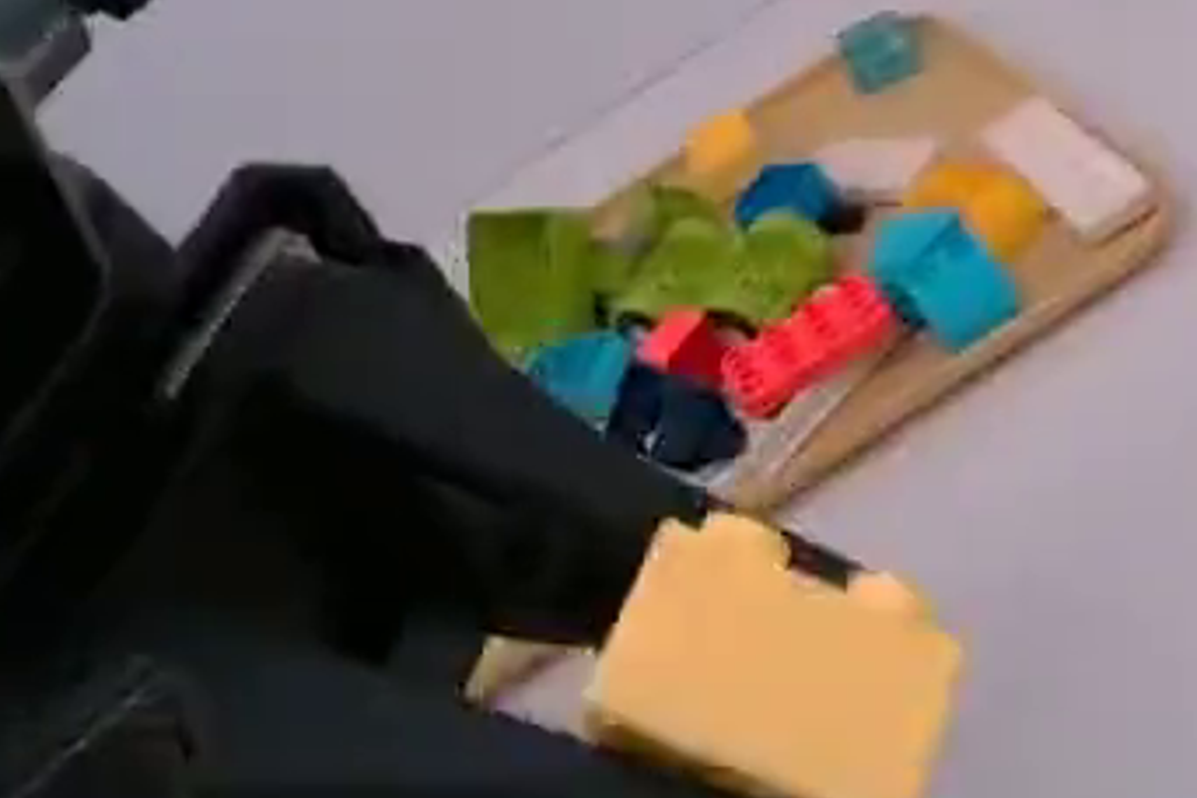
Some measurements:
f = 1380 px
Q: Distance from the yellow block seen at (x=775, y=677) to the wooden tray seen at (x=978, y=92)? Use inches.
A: about 20.6 inches
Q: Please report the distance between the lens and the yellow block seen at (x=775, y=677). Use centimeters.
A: about 12.9 centimeters
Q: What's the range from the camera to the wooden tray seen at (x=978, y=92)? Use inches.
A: about 25.0 inches
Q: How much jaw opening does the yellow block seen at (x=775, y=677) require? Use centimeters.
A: about 2.1 centimeters
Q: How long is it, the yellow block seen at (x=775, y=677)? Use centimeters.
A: about 3.3 centimeters
